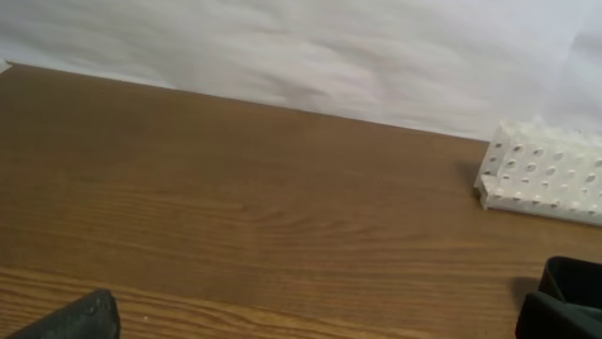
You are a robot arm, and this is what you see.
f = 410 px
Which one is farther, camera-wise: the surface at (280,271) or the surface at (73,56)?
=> The surface at (73,56) is further away.
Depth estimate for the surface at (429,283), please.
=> Roughly 353 millimetres from the viewpoint.
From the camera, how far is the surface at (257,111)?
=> The camera is 614 millimetres from the surface at (257,111).
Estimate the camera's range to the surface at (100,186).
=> The depth is 413 millimetres.
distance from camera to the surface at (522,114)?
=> That's 596 millimetres.
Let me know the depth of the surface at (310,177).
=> 475 millimetres.
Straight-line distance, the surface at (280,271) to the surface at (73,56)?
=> About 490 millimetres apart.
